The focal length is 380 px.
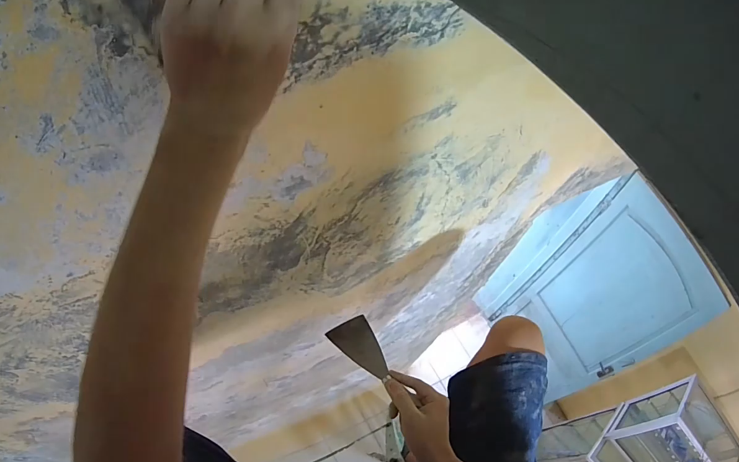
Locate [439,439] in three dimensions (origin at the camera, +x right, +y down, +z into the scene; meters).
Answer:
(0.088, 0.265, 0.429)

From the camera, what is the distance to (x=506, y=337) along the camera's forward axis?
56.0cm

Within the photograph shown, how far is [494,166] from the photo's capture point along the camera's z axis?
649 mm

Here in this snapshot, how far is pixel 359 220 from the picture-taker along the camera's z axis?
22.50 inches

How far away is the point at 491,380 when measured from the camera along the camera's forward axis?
1.690 feet

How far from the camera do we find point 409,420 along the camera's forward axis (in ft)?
1.491

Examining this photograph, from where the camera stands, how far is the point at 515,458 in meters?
0.432

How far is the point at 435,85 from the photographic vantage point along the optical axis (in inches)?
16.07

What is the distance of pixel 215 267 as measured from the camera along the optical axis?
47.8 centimetres

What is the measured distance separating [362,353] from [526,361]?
9.73 inches

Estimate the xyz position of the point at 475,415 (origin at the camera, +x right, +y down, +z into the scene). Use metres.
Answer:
(0.153, 0.270, 0.497)

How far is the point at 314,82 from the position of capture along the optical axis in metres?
0.327

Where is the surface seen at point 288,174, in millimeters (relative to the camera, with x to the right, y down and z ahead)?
(-89, -62, 412)
